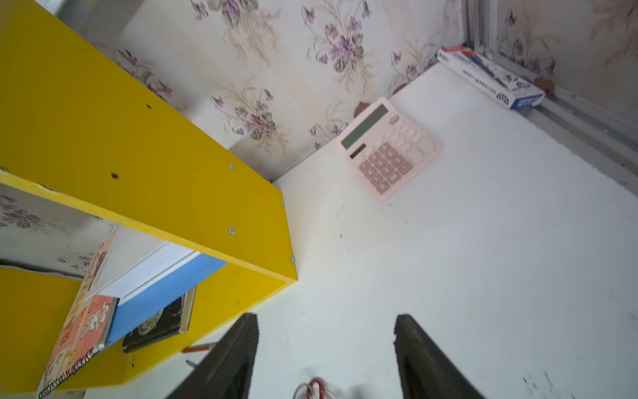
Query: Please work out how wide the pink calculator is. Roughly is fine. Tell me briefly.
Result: About 119 millimeters across.
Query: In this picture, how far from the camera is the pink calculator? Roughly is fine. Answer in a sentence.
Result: Its depth is about 372 millimeters.
